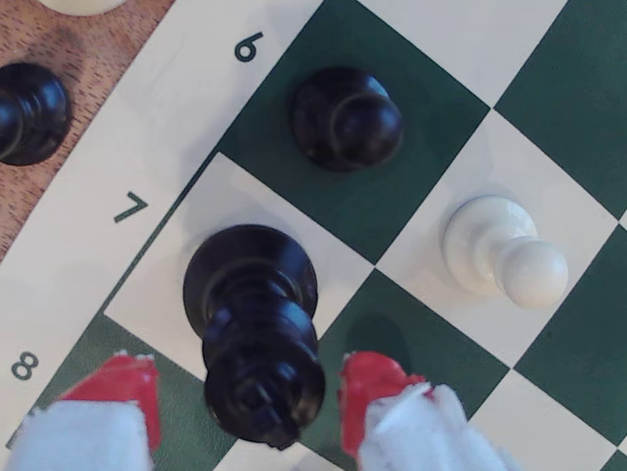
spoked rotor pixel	no spoked rotor visible
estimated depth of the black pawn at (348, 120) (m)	0.122
